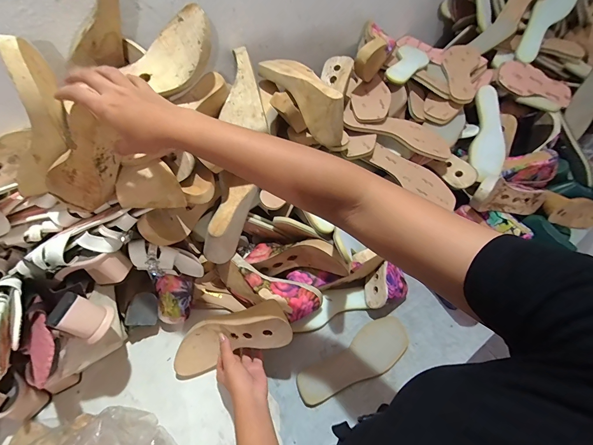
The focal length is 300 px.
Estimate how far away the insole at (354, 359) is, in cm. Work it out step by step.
Edges: (303, 401), (405, 327)
Real span ≈ 24.2 cm
Span in the image = √((405 - 303)² + (401 - 327)²) = 126 px
Distance from the camera = focal length × real span / span in the image = 300 × 24.2 / 126 = 57.6 cm
